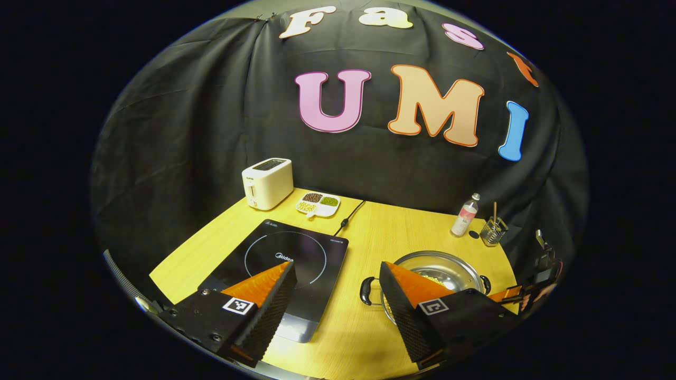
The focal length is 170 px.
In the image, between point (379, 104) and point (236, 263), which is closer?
point (236, 263)

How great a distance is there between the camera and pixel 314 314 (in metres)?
0.238

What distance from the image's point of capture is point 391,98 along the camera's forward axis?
18.29 inches

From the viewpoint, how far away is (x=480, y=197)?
53.5cm

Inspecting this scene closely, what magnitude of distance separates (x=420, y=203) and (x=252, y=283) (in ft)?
2.286

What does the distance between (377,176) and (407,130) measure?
0.238 m

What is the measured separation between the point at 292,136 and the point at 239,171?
361 mm

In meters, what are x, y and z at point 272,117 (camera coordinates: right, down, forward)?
(-0.294, -0.389, 0.640)

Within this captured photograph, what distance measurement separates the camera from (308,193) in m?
0.722

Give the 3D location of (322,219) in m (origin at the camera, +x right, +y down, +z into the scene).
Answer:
(-0.054, 0.103, 0.591)

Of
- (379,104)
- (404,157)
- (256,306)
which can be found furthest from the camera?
(404,157)

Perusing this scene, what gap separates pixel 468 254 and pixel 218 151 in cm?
115.7

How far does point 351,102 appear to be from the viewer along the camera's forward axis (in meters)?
0.514

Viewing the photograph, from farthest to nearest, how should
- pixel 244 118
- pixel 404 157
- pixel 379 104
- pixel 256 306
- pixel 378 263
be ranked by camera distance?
pixel 244 118 > pixel 404 157 > pixel 379 104 > pixel 378 263 > pixel 256 306

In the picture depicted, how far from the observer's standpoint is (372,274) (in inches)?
15.05

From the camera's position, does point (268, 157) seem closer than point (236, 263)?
No

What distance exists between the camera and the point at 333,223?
1.880 ft

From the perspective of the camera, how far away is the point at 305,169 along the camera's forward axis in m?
0.731

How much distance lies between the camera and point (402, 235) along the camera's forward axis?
0.529 meters

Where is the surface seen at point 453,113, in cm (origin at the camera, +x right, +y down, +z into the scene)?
(39.7, -31.5, 41.1)

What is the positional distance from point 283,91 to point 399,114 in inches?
19.18

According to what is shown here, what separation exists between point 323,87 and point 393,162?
426 millimetres

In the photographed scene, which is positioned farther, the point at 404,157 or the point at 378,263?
the point at 404,157
